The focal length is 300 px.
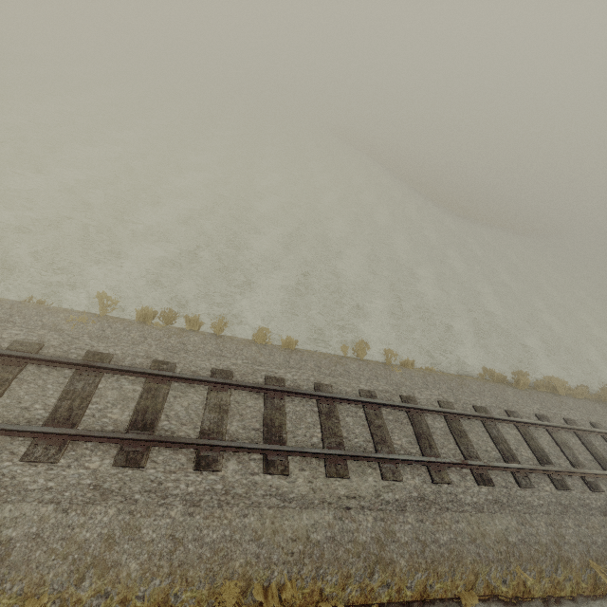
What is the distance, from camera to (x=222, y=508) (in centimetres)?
576

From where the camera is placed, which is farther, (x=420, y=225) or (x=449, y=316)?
(x=420, y=225)

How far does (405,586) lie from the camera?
20.0 ft

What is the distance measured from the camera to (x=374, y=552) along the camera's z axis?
607 cm

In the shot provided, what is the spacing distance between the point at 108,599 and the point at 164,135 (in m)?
28.4

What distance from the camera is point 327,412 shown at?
798 cm

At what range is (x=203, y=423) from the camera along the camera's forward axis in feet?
21.9

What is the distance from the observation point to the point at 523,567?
6969 mm

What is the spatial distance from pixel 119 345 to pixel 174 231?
806cm

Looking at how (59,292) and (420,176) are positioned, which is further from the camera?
(420,176)

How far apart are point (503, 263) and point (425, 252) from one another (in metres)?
10.4

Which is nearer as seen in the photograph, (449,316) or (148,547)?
(148,547)

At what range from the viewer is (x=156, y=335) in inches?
327

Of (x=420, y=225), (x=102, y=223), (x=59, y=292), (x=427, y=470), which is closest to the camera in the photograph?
(x=427, y=470)

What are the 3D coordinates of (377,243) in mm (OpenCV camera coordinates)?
(5158, -4226, 21297)

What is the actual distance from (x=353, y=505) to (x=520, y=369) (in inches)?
490

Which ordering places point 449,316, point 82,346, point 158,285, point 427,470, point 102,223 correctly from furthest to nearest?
point 449,316 > point 102,223 > point 158,285 > point 427,470 > point 82,346

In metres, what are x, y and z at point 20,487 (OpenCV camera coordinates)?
(-4.66, 3.02, 4.99)

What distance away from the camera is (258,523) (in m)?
5.78
